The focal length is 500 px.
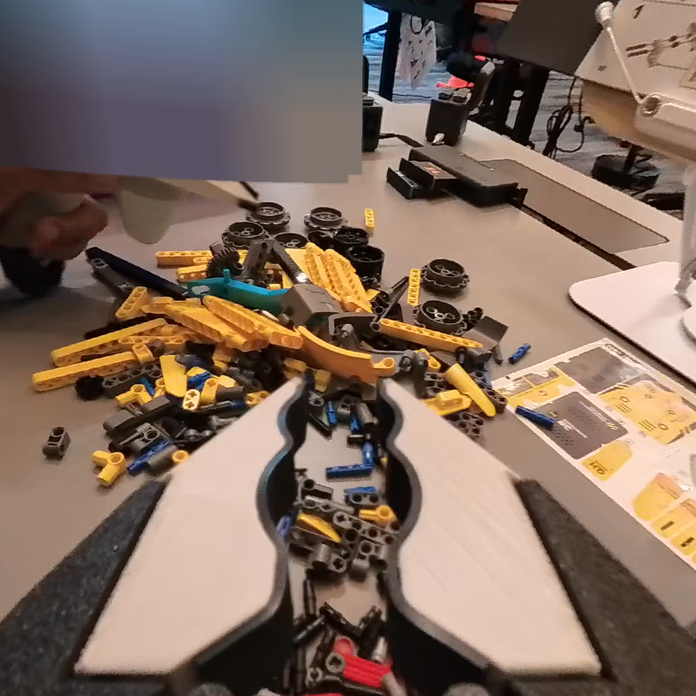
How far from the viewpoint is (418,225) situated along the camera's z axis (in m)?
0.515

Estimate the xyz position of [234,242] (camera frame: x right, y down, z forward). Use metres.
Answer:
(-0.092, -0.081, 0.426)

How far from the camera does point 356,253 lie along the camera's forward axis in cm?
42.0

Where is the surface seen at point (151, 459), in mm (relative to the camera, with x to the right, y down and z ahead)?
(-95, 56, 235)

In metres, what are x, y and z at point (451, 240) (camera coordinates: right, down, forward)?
(0.098, -0.096, 0.495)

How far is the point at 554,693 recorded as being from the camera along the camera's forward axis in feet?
0.178

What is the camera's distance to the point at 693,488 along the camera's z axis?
0.864 ft

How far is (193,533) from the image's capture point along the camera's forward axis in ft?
0.260

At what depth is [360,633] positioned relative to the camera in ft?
0.579

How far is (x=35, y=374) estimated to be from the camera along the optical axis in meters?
0.277

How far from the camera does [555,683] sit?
5.6 centimetres

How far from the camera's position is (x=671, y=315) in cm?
41.2
